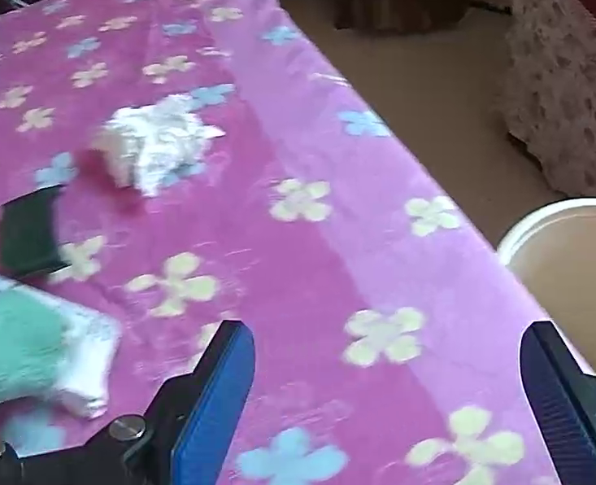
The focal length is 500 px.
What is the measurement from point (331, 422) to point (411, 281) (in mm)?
90

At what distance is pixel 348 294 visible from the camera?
0.260m

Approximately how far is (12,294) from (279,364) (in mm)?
130

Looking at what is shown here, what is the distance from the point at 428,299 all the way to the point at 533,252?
0.213m

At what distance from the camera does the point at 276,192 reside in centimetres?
31.2

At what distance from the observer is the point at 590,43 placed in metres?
0.650

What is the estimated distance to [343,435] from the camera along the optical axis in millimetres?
209

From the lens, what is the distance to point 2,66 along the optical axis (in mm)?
464

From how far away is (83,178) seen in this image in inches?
12.98

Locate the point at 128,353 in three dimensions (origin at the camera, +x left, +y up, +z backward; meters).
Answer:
(0.088, -0.057, -0.241)

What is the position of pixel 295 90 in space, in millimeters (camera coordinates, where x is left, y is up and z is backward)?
(4, 121, -389)

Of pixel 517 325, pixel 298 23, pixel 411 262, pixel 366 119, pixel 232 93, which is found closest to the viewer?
pixel 517 325

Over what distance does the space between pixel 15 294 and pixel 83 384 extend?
0.051m

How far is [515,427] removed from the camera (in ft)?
0.664

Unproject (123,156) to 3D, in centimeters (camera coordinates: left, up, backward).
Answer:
(11.6, 5.4, -31.2)

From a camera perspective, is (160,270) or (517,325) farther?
(160,270)

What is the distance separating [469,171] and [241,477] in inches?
34.60

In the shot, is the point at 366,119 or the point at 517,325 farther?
the point at 366,119

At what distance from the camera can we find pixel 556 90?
780 mm

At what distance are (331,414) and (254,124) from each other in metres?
0.223

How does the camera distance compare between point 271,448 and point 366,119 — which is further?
point 366,119

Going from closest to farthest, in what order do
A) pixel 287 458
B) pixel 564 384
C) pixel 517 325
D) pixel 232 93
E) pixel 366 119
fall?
1. pixel 564 384
2. pixel 287 458
3. pixel 517 325
4. pixel 366 119
5. pixel 232 93

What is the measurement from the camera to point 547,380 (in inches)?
3.60
